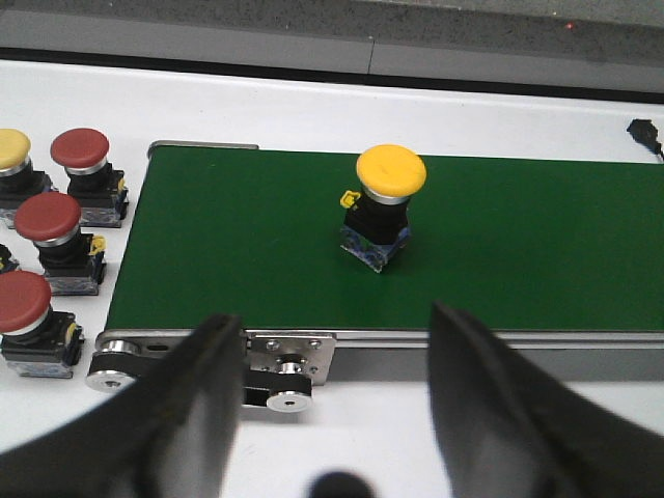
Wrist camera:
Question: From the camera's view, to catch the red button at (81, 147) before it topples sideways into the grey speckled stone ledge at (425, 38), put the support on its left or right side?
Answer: right

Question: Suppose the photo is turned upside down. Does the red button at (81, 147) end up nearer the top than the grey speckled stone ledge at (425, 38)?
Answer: yes

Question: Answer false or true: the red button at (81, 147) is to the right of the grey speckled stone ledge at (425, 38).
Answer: false

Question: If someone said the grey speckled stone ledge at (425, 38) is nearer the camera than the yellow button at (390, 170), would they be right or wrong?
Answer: wrong

